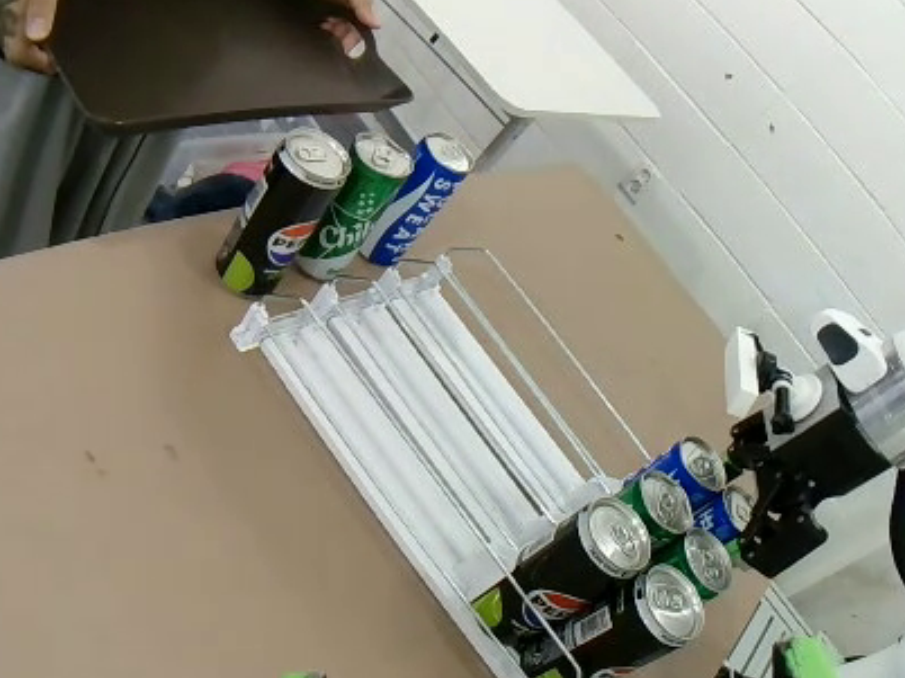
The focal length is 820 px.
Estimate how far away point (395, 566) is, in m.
0.573
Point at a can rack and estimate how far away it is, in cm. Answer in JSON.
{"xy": [471, 480], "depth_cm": 66.0}
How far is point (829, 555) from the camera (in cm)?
221.0
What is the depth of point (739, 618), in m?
0.816
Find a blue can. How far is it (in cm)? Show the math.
Position in the image: (692, 460)
Endpoints: (664, 454), (706, 503)
Size in the image = sqrt((706 - 664)^2 + (503 - 454)^2) = 65 px
Physical size: about 5.1 cm
Depth = focal length * physical size / size in the image = 820 * 5.1 / 65 = 64.3 cm
